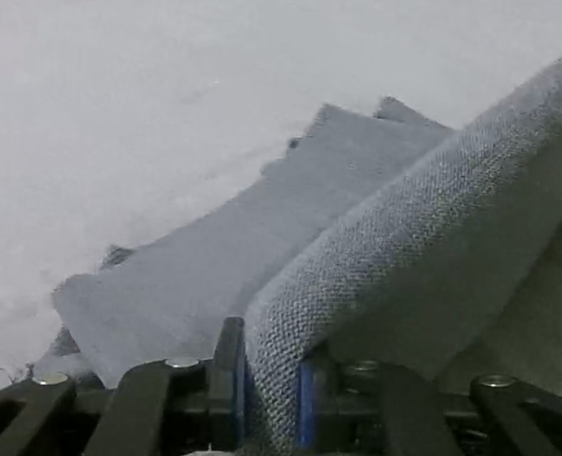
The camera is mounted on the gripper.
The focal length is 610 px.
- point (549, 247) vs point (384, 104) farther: point (384, 104)
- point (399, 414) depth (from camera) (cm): 9.2
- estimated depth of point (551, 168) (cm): 19.8
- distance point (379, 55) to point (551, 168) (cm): 37.1
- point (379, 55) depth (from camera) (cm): 54.3
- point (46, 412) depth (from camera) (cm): 8.3
